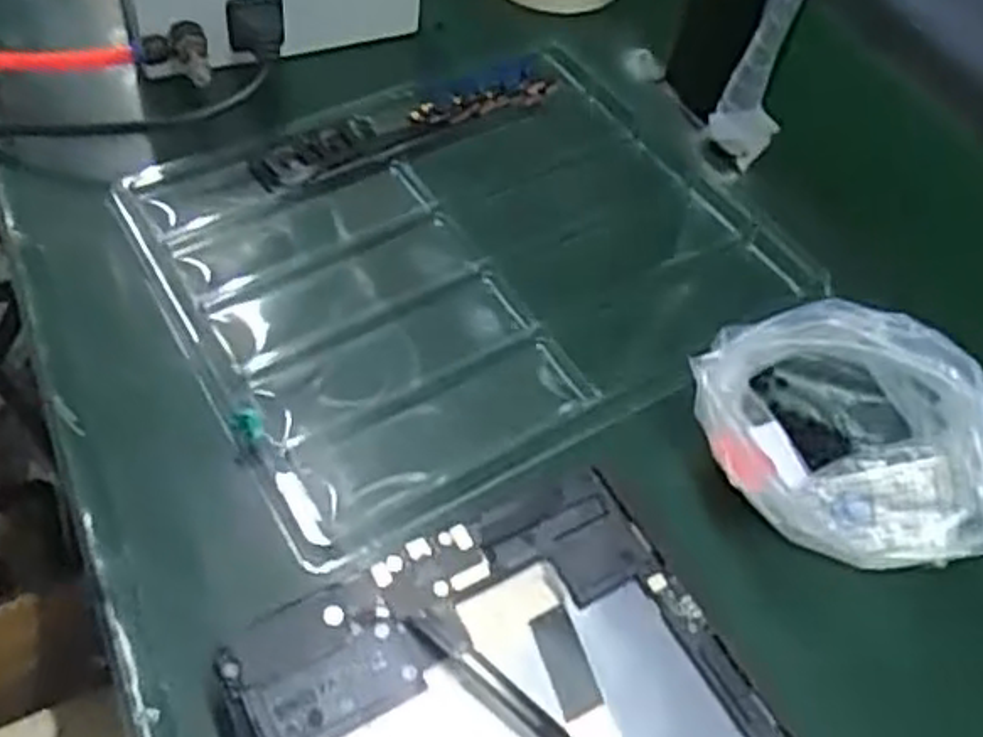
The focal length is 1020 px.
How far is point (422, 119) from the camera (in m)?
0.54
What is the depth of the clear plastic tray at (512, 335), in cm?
48.3
